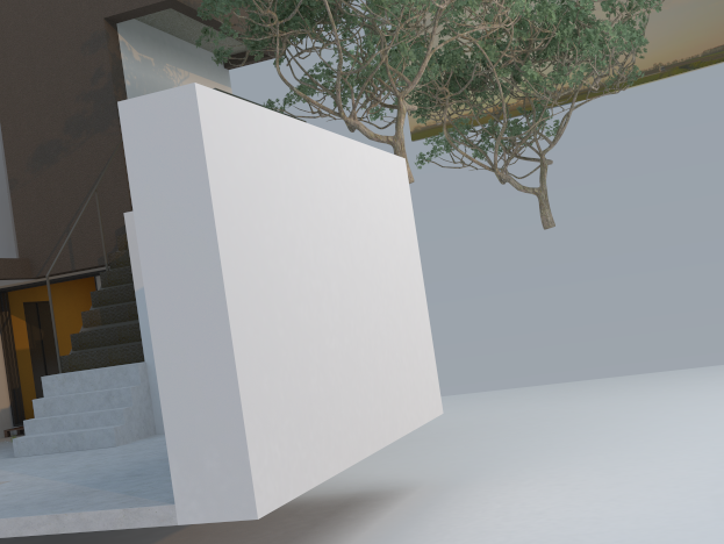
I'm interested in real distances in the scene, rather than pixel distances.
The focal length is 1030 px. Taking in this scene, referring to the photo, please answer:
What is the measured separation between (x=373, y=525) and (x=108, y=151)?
672cm

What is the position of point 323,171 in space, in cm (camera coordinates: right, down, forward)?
(-27, -71, 727)

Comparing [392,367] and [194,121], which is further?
[392,367]

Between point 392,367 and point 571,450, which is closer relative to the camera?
point 392,367

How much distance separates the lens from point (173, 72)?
564 inches

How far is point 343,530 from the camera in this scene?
7.93 meters

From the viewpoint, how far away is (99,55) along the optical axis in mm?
12728

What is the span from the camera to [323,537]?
7766mm

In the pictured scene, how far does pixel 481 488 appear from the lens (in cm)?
891

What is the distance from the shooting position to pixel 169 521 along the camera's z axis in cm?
556

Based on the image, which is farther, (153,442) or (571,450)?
(571,450)

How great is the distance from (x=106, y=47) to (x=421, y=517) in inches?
298

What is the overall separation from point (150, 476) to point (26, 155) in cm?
740

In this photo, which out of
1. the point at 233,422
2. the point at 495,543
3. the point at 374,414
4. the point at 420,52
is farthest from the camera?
the point at 420,52

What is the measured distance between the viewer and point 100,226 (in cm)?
1186

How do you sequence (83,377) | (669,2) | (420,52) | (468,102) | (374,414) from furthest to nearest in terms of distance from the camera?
(669,2) > (468,102) > (420,52) > (83,377) > (374,414)

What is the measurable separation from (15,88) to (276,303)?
848 cm

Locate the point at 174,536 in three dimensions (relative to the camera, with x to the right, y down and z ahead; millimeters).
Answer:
(-1594, 2254, 8607)

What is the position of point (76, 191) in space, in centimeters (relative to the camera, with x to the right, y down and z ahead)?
(-362, -103, 1284)

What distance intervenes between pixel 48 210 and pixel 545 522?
8.20 meters

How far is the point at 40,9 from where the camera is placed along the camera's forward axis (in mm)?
12995

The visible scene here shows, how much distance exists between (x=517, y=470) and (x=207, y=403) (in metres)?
4.84

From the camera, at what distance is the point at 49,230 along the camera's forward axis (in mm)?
12977
